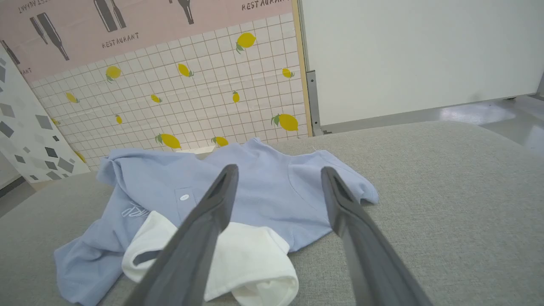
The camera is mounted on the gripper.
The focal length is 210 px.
the point at (371, 18) camera range = 0.867m.
front-most of the point at (413, 114), the point at (174, 74) = The point at (174, 74).
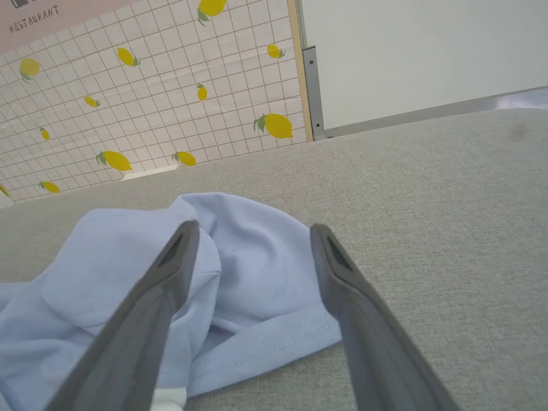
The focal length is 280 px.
the point at (543, 40) camera range = 0.914m.
front-most of the point at (77, 34), the point at (223, 189) = The point at (223, 189).
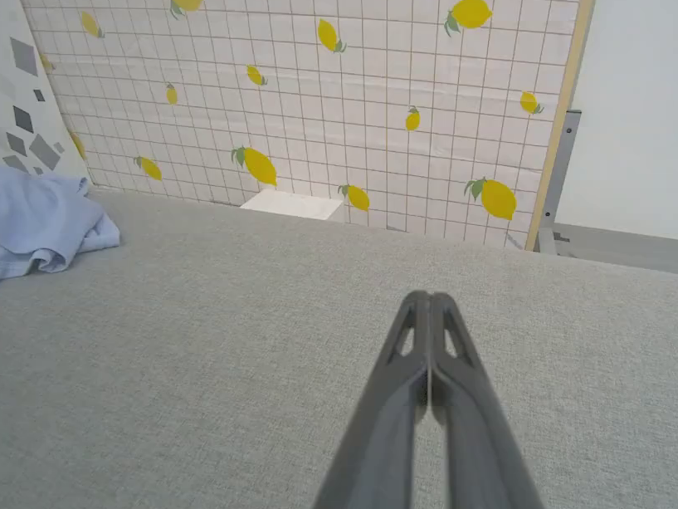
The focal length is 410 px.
the point at (461, 21) camera range = 0.726m.
front-most of the point at (25, 105), the point at (605, 17) = The point at (605, 17).
